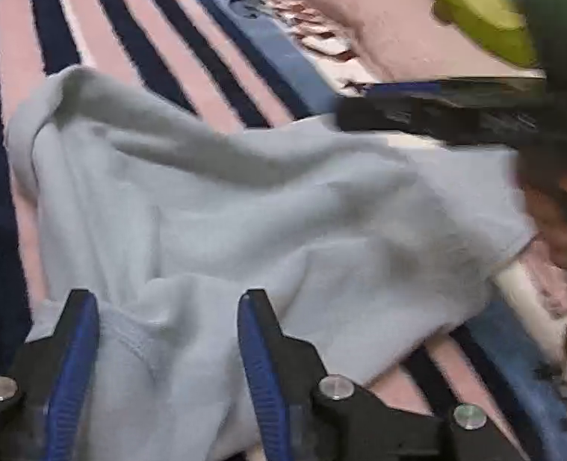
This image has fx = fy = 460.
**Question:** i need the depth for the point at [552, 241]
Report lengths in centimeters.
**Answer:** 22.3

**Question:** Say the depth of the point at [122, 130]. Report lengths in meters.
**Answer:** 0.209

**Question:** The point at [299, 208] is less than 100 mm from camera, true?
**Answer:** No.

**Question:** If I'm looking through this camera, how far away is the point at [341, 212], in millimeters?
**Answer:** 265

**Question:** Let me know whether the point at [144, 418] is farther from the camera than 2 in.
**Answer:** Yes.

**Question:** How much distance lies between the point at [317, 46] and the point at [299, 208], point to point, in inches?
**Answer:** 14.2

